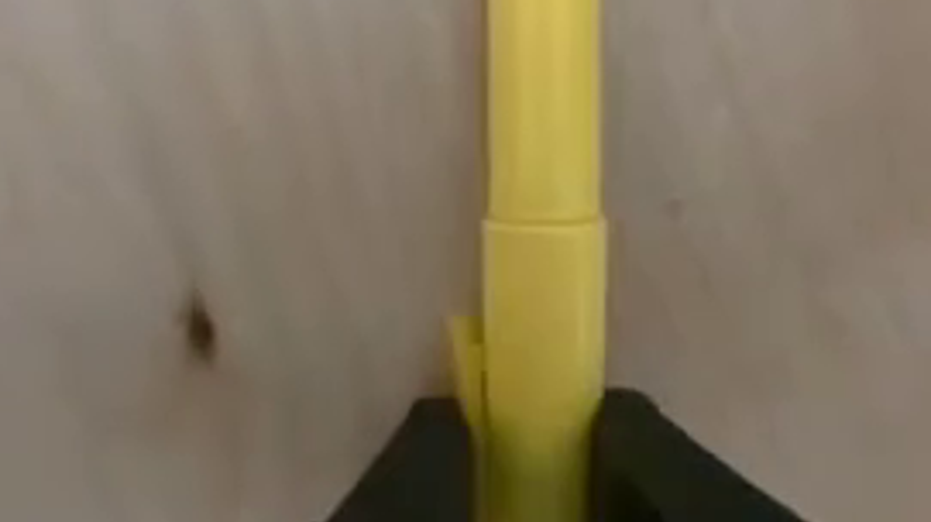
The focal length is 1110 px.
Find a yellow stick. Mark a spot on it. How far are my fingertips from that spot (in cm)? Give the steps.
Where the fingertips would meet: pixel (527, 437), depth ~ 10.9 cm
Yellow stick: pixel (530, 372), depth ~ 9.6 cm
Forward = object depth - fingertip depth = 9.6 - 10.9 = -1.3 cm
Right of the fingertips ~ -0.1 cm
Down from the fingertips ~ -0.8 cm
Distance = sqrt(forward**2 + right**2 + down**2) = sqrt((-1.3)**2 + (-0.1)**2 + (-0.8)**2) = 1.5 cm
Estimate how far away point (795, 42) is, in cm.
9.7
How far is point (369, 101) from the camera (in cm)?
9.4
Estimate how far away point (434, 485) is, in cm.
8.2
